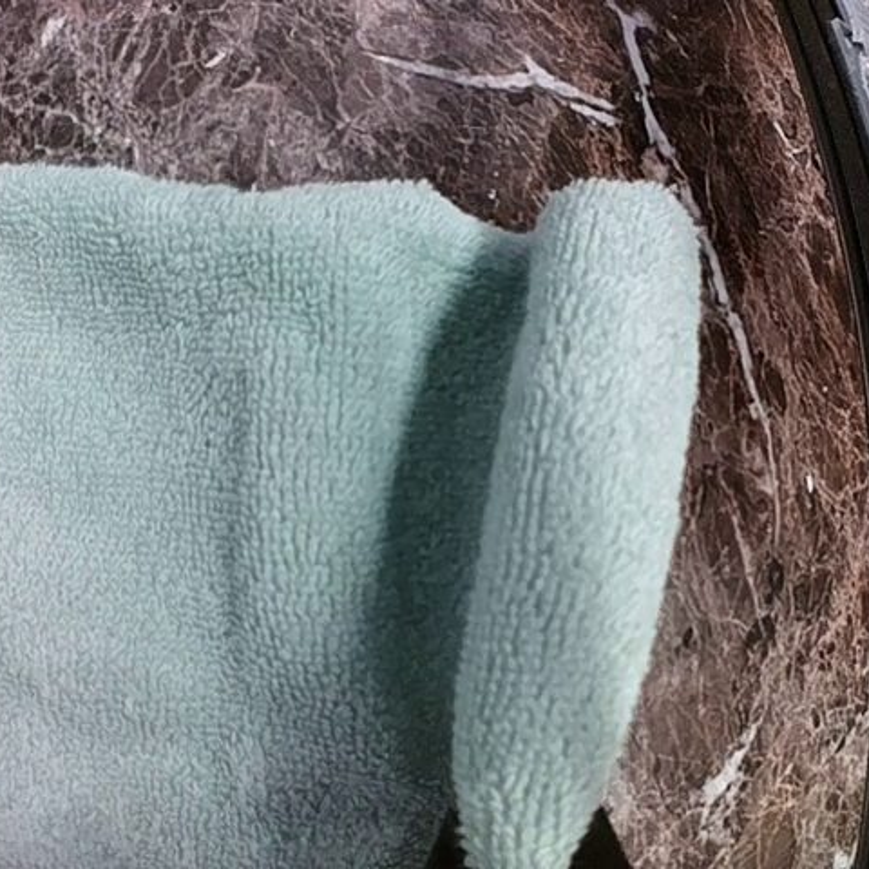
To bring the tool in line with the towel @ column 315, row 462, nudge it left.
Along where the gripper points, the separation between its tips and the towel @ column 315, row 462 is 0.017 meters.
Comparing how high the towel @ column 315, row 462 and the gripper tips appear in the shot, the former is higher.
